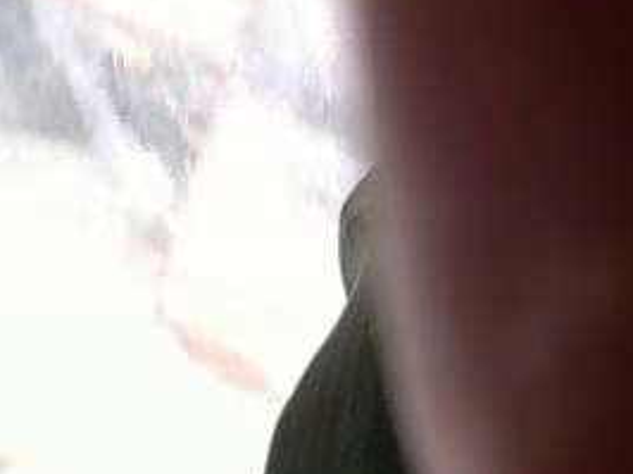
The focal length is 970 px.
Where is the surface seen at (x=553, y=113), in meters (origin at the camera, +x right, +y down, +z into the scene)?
(0.019, -0.010, 0.077)

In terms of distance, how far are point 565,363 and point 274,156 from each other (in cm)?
56.4

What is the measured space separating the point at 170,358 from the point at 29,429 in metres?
0.138

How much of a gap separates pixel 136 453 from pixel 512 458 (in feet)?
2.323

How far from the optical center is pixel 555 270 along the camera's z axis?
7.6 centimetres

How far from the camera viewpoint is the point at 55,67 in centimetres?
66.0

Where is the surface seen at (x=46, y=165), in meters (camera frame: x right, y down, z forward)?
(-0.179, -0.050, 0.689)

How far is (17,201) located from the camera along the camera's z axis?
0.707 m

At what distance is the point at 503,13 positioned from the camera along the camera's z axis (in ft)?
0.257

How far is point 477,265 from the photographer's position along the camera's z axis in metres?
0.079

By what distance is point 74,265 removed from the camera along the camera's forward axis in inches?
27.92

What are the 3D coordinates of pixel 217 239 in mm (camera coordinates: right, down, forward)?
(-63, 1, 664)

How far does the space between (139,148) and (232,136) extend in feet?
0.220

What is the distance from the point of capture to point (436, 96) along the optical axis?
8.4 cm

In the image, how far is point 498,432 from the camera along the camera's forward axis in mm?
69

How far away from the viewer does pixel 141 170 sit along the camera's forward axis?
666mm
